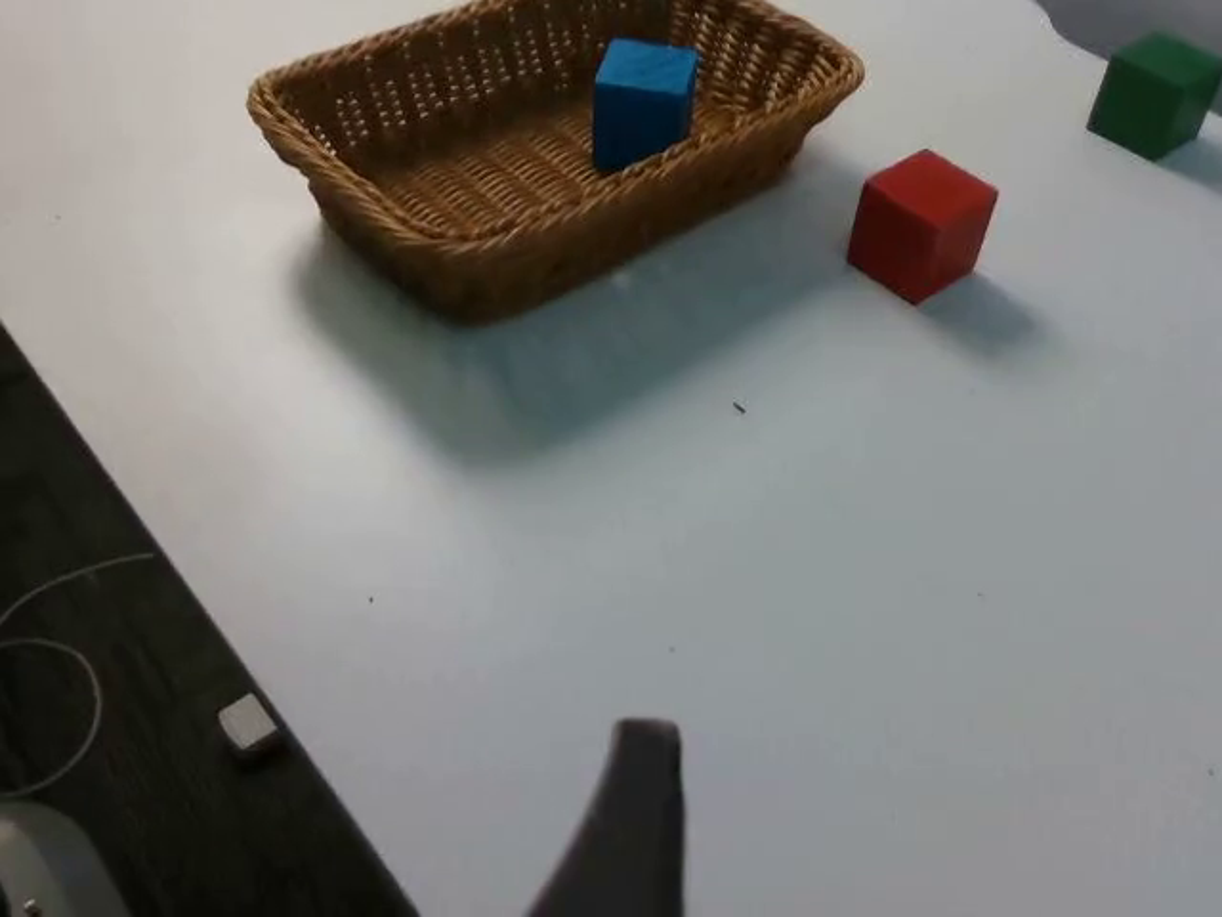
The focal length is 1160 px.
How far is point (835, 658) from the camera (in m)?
0.46
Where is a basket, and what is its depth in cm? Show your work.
Pixel: (434, 132)
Edges: (324, 214), (837, 44)
Size in the image = √((837 − 324)² + (214 − 44)²) = 540 px
Actual size ≈ 29.8 cm
Distance from the camera = focal length × actual size / size in the image = 1160 × 29.8 / 540 = 64.0 cm
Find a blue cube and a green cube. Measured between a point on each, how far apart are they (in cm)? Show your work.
Blue cube: at (646, 81), depth ≈ 62.4 cm
Green cube: at (1159, 85), depth ≈ 67.6 cm
Difference across the image ≈ 29.8 cm
Depth difference = 67.6 − 62.4 = 5.2 cm
Distance = √(difference across the image² + depth difference²) = √(29.8² + 5.2²) = 30.3 cm
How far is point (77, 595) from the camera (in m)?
1.44
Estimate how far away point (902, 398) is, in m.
0.56
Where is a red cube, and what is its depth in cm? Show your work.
Pixel: (923, 211)
Edges: (885, 285), (954, 166)
Size in the image = √((954 − 885)² + (285 − 166)²) = 138 px
Actual size ≈ 6.8 cm
Distance from the camera = focal length × actual size / size in the image = 1160 × 6.8 / 138 = 57.2 cm
